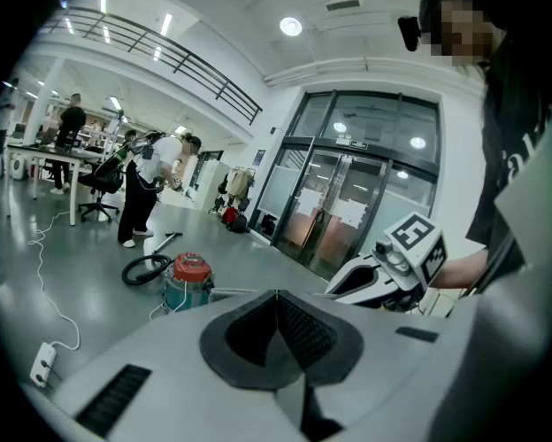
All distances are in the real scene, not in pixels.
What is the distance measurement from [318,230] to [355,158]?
1616 mm

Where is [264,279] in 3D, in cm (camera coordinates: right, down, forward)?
(-14.9, 78.6, 170.4)

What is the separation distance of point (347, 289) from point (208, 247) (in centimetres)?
206.4

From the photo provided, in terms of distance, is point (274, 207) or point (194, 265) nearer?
point (194, 265)

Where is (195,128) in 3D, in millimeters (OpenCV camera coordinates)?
(-2882, -3299, 3801)

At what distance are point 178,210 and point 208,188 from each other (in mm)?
1259

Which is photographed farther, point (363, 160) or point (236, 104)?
point (236, 104)

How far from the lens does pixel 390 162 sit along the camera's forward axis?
1.859 m

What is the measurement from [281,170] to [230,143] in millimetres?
2529

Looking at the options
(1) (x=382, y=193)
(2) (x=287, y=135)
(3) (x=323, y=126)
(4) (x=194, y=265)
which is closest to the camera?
(4) (x=194, y=265)

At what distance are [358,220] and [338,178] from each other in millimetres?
910

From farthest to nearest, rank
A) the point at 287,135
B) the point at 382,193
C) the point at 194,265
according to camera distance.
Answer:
1. the point at 287,135
2. the point at 382,193
3. the point at 194,265

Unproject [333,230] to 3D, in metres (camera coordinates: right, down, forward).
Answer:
(1.097, 0.183, 2.410)

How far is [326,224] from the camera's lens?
8.207 feet

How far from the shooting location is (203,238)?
2088 millimetres

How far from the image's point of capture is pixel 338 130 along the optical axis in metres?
2.670

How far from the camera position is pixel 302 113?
129.73 inches

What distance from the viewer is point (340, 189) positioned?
2.414m

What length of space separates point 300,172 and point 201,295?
2.895m

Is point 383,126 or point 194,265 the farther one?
point 383,126

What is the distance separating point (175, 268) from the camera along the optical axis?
0.658 m

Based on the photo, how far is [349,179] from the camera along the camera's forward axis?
7.629ft

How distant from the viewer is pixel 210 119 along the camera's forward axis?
8.893ft
